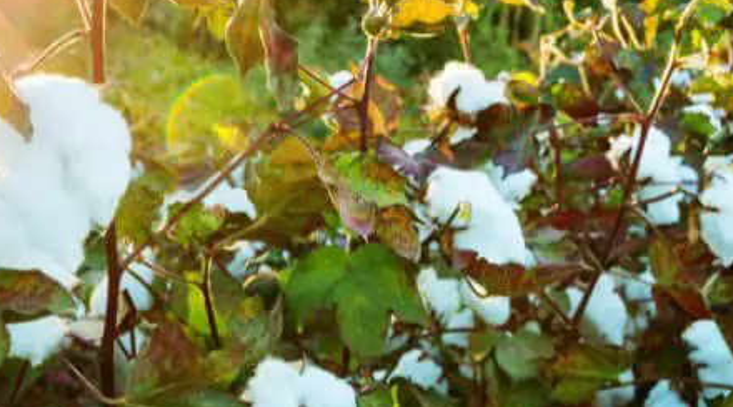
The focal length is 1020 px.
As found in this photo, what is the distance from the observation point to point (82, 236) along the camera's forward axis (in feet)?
1.98

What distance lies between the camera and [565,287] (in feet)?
4.47

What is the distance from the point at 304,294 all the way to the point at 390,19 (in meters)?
0.26

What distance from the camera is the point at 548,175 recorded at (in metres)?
1.51

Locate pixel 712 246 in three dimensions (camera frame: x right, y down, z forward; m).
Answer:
(0.37, 0.05, 1.10)

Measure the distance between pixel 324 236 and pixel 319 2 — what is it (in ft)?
18.7

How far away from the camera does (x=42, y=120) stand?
0.60m

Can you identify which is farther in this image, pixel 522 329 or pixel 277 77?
pixel 522 329

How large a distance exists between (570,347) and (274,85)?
0.57 meters

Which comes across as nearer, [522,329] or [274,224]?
[274,224]

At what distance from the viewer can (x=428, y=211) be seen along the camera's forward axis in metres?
0.95

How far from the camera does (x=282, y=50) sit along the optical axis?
28.0 inches

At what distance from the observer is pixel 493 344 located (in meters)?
1.05

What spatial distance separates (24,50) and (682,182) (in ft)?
2.75

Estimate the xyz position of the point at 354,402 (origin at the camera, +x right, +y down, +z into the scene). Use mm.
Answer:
(-10, 156, 801)

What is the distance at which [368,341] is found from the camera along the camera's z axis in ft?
2.99

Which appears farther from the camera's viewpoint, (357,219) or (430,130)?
(430,130)

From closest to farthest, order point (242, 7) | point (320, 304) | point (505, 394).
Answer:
1. point (242, 7)
2. point (320, 304)
3. point (505, 394)

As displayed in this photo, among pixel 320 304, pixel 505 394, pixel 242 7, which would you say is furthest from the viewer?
pixel 505 394

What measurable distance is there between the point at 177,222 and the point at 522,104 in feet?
1.52

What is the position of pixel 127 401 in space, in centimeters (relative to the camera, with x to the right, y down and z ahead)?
(-17, 14, 73)

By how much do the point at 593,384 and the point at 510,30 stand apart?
205 inches

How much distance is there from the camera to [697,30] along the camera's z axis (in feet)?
4.50
